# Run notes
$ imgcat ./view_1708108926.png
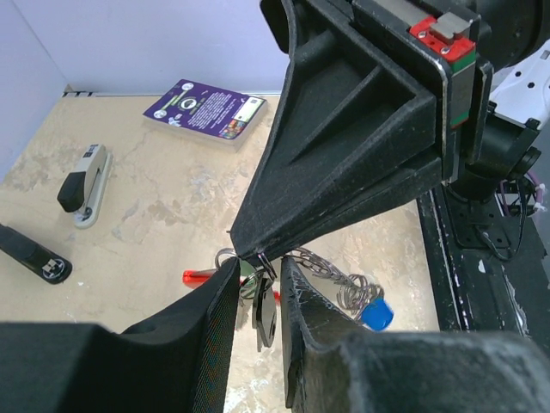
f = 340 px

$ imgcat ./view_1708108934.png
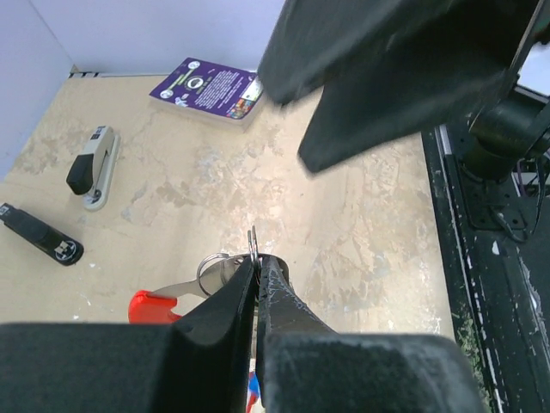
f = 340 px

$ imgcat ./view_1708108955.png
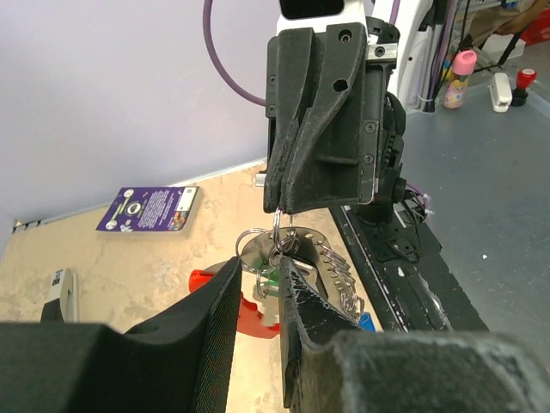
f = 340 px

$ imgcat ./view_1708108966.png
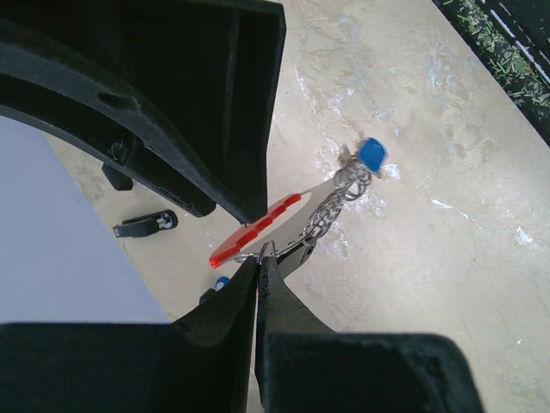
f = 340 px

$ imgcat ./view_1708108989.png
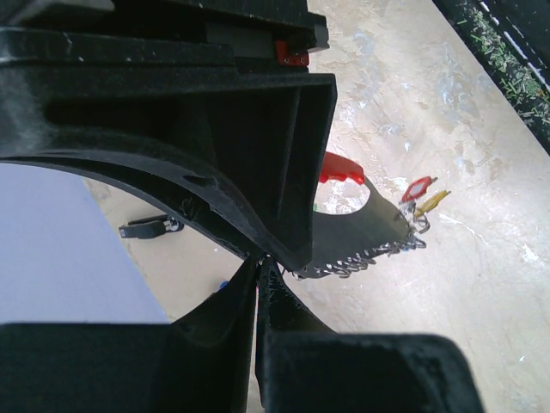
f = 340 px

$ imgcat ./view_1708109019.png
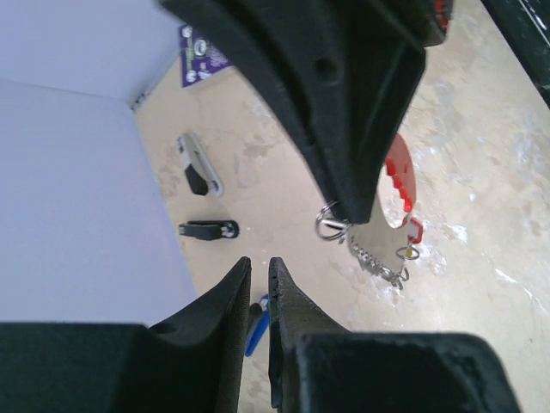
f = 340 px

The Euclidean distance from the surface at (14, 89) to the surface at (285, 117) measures 805 millimetres.
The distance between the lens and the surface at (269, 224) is 615 millimetres.
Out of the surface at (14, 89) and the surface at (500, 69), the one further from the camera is the surface at (14, 89).
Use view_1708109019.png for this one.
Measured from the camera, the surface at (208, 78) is 649 millimetres away.
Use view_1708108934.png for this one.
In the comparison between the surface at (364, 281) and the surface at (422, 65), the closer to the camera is the surface at (422, 65).
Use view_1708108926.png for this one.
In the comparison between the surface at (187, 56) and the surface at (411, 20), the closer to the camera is the surface at (411, 20).
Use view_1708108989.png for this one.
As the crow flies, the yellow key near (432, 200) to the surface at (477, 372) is 237 millimetres.
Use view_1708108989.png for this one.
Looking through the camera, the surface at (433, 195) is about 410 millimetres away.
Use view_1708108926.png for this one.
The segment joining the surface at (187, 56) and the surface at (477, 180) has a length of 577 millimetres.
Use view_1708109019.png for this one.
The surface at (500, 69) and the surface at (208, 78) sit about 484 millimetres from each other.
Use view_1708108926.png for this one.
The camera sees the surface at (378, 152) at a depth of 106 millimetres.
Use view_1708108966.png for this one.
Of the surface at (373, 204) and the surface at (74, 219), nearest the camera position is the surface at (373, 204).
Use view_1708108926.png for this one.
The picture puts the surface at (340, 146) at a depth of 121 millimetres.
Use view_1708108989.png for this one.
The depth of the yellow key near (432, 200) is 412 millimetres.
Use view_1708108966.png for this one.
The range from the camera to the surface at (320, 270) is 506 millimetres.
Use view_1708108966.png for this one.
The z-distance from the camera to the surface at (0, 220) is 609 millimetres.
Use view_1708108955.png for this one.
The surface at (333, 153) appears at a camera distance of 182 millimetres.
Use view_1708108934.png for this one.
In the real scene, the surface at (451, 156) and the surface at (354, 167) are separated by 149 millimetres, point to point.
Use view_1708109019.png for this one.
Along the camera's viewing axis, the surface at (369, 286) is 509 millimetres out.
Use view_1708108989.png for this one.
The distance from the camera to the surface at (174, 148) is 74 millimetres.
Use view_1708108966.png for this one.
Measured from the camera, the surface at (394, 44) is 380 millimetres away.
